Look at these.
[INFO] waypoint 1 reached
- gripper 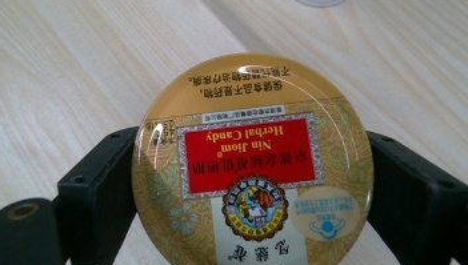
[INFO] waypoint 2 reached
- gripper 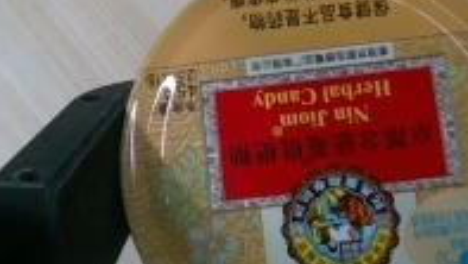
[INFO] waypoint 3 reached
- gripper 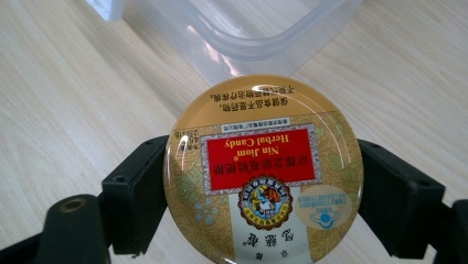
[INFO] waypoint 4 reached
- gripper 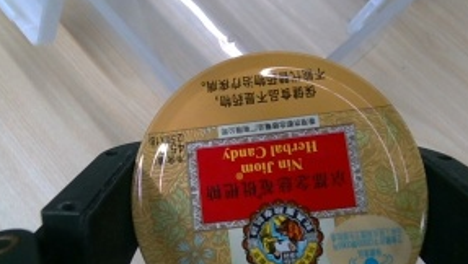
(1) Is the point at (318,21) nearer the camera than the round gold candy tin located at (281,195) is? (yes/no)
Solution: no
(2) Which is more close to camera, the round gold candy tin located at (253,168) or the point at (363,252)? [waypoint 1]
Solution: the round gold candy tin located at (253,168)
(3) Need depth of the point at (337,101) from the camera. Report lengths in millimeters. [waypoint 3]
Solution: 243 millimetres
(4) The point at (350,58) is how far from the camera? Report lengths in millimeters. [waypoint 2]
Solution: 76 millimetres
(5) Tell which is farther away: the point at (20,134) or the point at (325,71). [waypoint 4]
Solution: the point at (20,134)
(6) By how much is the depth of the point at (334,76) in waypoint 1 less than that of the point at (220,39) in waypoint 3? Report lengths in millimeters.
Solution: 79 millimetres
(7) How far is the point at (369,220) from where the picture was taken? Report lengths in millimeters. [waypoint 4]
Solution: 75 millimetres
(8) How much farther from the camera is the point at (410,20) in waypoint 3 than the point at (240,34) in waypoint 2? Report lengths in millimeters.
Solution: 196 millimetres
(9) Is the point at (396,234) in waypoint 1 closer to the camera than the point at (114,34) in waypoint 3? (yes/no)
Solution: yes
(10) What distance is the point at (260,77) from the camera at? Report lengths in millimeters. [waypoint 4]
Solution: 81 millimetres
